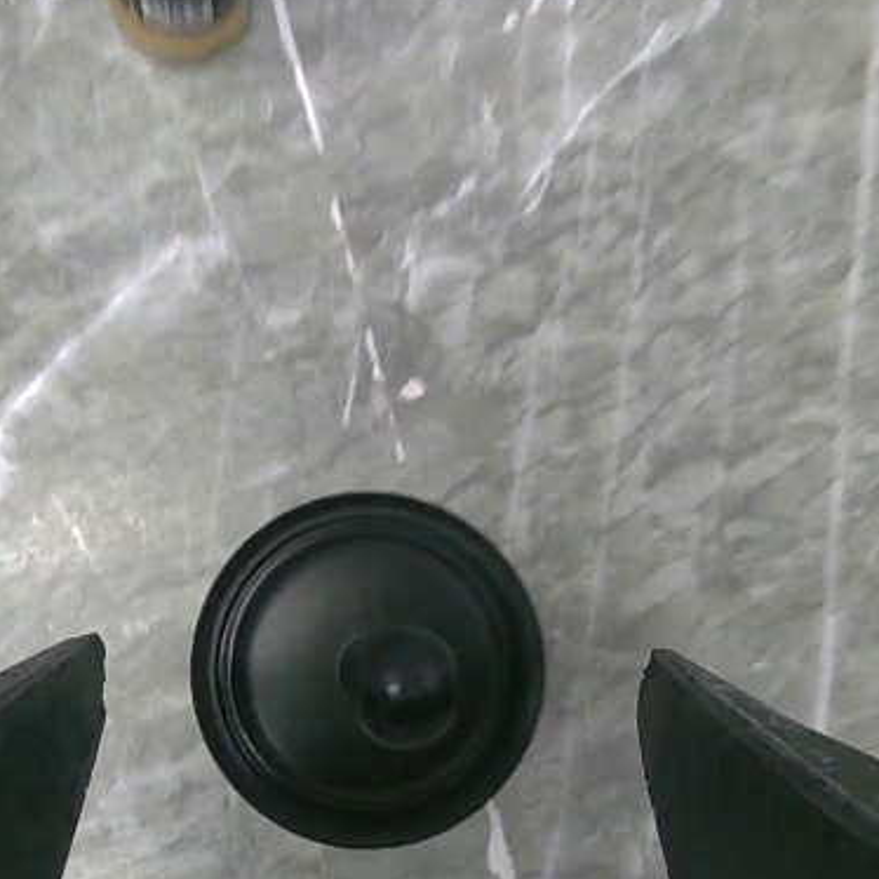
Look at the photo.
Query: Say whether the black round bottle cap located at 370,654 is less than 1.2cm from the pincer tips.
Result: nope
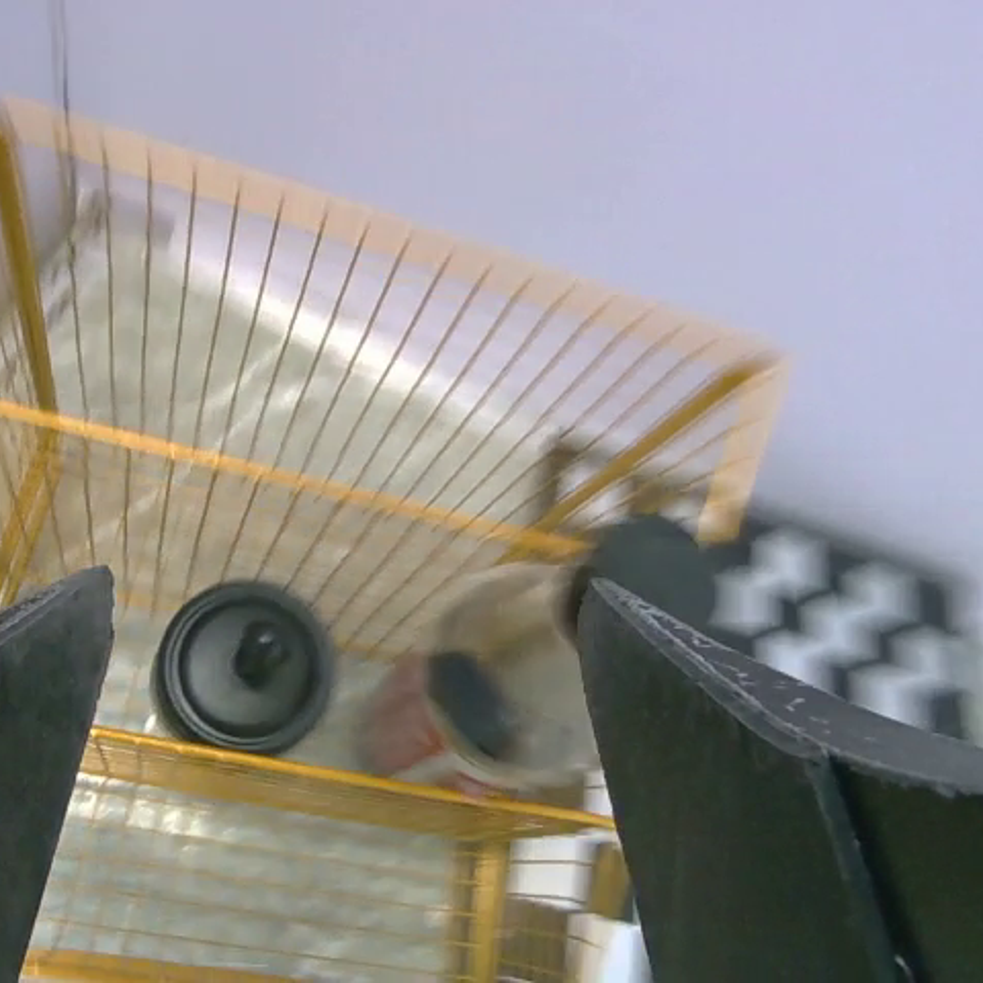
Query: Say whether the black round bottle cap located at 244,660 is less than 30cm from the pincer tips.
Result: yep
